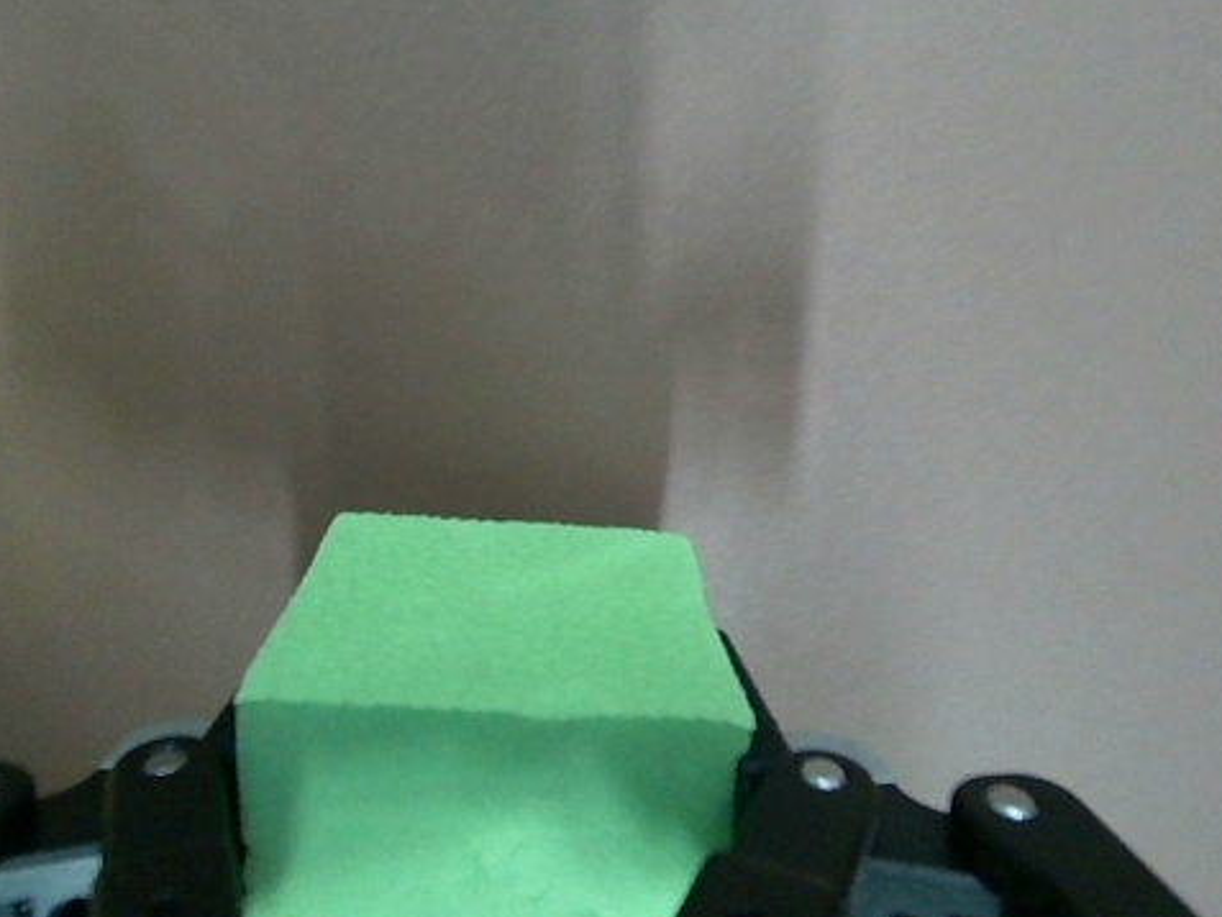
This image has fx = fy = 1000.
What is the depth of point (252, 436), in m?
0.187
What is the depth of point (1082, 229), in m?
0.181
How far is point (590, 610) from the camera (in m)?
0.136
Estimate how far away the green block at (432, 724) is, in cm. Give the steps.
Real size ≈ 5.8 cm
Edge pixels: (239, 724), (749, 724)
Apparent size = 749 − 239 = 510 px
Depth = focal length × real size / apparent size = 1000 × 5.8 / 510 = 11.4 cm
